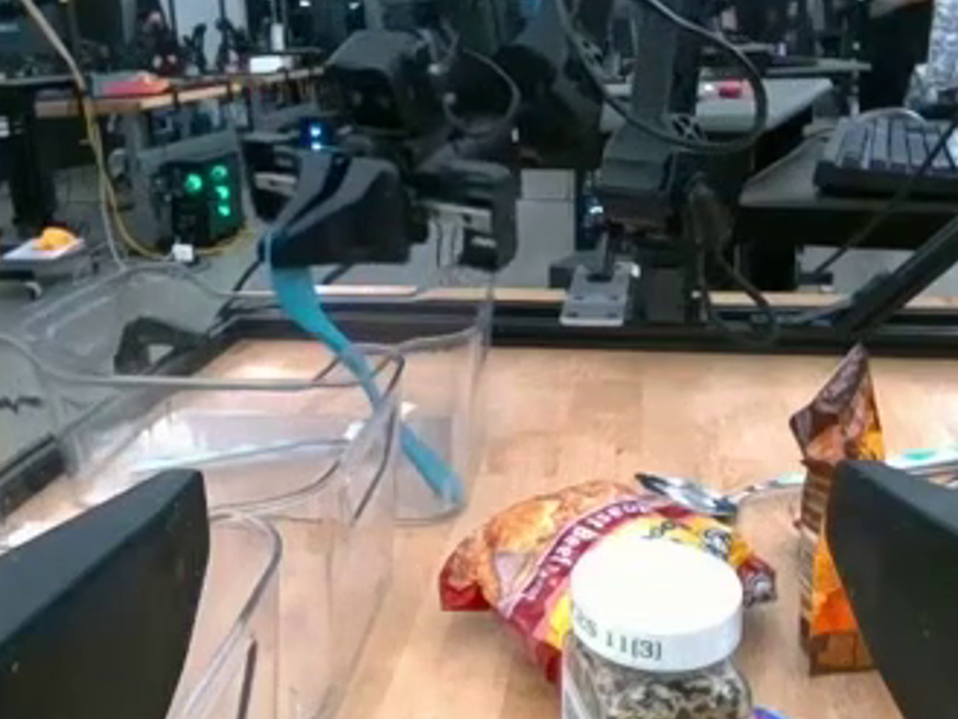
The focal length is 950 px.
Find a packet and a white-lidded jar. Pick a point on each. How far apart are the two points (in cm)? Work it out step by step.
Packet: pixel (511, 563), depth ~ 40.7 cm
White-lidded jar: pixel (659, 700), depth ~ 23.9 cm
Offset in the image plane ~ 2.3 cm
Depth offset = 40.7 - 23.9 = 16.8 cm
Total distance = sqrt(offset in the image plane**2 + depth offset**2) = sqrt(2.3**2 + 16.8**2) = 17.0 cm
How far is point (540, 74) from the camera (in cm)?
58.4
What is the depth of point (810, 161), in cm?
113.7
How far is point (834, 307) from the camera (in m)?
0.733
